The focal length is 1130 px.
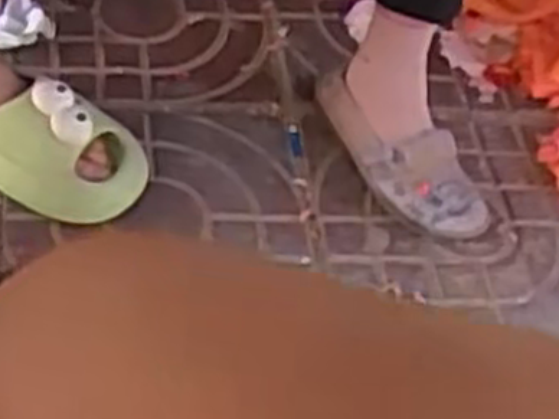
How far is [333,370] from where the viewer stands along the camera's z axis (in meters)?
0.159

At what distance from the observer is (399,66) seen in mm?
1155

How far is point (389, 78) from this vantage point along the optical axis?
3.835 feet

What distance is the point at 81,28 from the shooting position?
1.215 m

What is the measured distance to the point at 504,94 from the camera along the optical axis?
1.317 metres

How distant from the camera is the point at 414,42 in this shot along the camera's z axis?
1.123 metres

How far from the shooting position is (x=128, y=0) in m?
1.250

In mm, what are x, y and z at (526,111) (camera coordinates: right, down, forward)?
(275, -111, 1305)

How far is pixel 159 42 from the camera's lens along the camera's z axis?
124.6 centimetres

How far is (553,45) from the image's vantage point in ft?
4.210
